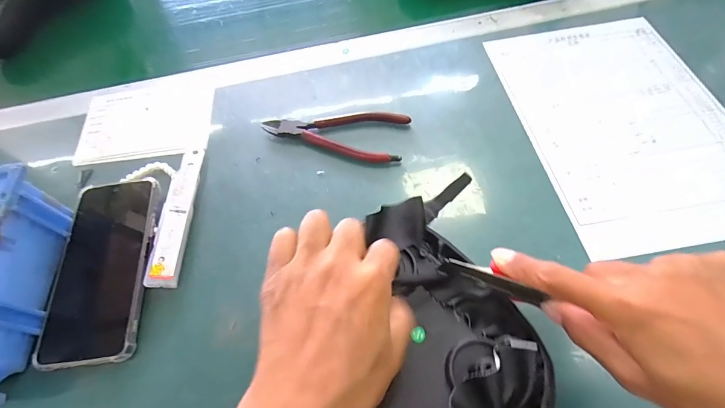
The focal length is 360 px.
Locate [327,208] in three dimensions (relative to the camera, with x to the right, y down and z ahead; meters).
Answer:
(-0.034, 0.004, 0.355)

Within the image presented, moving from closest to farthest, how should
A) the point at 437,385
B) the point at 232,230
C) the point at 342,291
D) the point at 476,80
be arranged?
1. the point at 342,291
2. the point at 437,385
3. the point at 232,230
4. the point at 476,80

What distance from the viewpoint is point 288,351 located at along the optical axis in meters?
0.173

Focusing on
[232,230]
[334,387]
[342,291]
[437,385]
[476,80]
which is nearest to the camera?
[334,387]

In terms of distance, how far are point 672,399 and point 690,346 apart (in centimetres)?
2.8

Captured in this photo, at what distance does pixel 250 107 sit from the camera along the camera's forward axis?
42.9 cm

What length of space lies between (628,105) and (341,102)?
1.043 feet

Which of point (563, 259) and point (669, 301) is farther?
point (563, 259)

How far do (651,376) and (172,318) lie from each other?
335mm

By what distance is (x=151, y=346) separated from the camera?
1.000 ft

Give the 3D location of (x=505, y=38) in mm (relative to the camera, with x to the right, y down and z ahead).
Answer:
(181, -210, 459)

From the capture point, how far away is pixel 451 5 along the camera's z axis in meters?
0.603

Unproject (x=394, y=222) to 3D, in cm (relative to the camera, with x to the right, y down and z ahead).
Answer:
(2.4, 1.4, 27.4)

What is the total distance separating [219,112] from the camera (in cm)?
42.6

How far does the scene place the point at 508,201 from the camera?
347mm

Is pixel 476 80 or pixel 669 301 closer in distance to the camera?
pixel 669 301

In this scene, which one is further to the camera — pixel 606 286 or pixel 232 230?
pixel 232 230

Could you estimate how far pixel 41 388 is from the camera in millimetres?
287

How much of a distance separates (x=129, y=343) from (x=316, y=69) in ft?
1.150

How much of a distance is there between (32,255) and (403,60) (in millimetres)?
423

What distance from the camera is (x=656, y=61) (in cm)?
42.2

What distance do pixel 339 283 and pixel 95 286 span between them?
13.25 inches

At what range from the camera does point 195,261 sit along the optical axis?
0.334 meters
